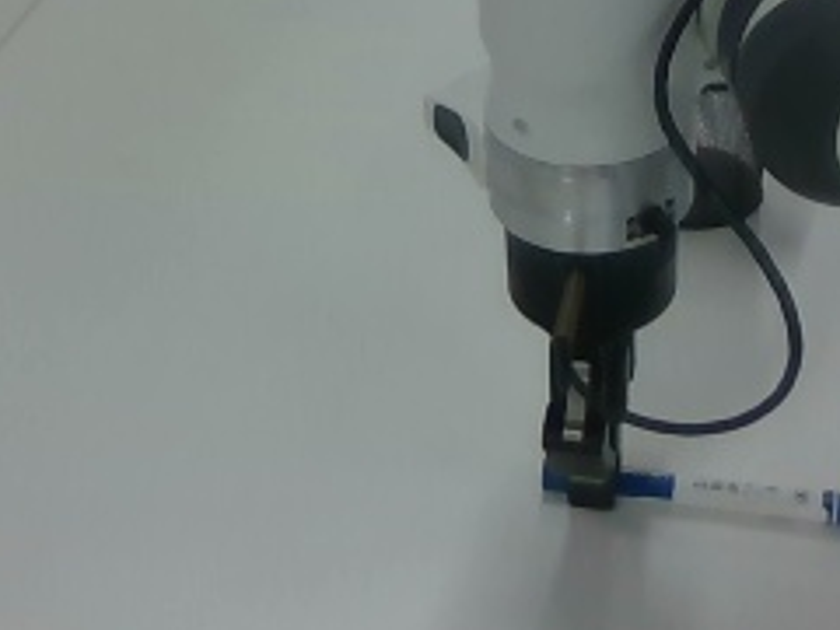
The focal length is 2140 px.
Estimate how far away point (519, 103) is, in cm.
85.9
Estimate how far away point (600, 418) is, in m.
0.98
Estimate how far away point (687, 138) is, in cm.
87.4
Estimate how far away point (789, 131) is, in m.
0.77
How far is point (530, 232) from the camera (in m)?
0.89
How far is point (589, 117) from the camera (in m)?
0.85
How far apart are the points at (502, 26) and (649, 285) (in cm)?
14.8
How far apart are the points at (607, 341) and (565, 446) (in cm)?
5.0
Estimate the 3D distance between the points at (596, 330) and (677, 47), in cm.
14.4
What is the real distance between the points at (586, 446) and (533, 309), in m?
0.06
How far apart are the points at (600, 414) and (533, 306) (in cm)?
8.0
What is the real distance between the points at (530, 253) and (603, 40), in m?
0.13
